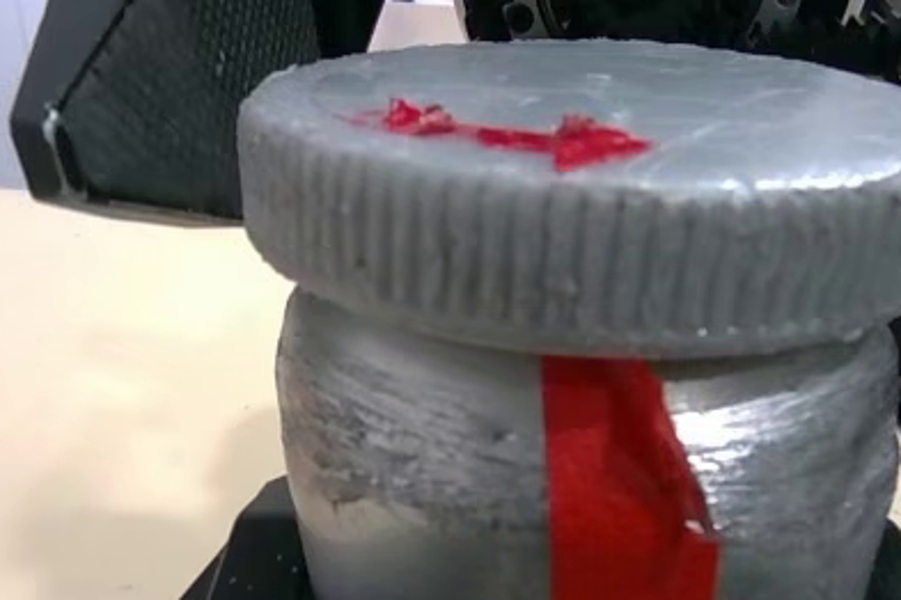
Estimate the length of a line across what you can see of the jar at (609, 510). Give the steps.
True size ≈ 4.1 cm
Opposite edges: (296, 510), (886, 510)
Size in pixels = 886 − 296 = 590 px
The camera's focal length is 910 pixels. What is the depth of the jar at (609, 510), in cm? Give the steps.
Depth = focal length × true size / size in pixels = 910 × 4.1 / 590 = 6.3 cm
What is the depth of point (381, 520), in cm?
5.8
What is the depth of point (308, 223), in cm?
5.6
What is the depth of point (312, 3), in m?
0.102
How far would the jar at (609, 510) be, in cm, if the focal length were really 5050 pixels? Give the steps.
Depth = focal length × true size / size in pixels = 5050 × 4.1 / 590 = 35.1 cm
